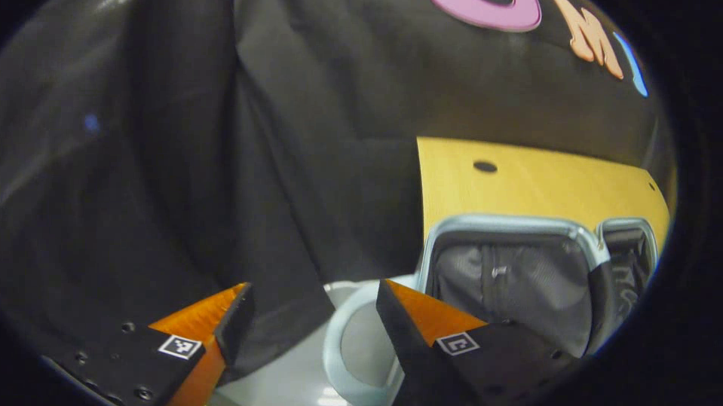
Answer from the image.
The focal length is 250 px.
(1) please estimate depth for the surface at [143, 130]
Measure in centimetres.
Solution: 29.5 cm
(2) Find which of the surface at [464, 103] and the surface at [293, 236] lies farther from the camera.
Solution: the surface at [293, 236]
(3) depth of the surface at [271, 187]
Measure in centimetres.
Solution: 55.9 cm
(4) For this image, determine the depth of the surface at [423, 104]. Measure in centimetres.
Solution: 45.8 cm
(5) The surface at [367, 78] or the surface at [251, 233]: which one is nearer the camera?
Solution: the surface at [367, 78]
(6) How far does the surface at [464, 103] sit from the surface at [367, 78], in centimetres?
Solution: 21.0 cm
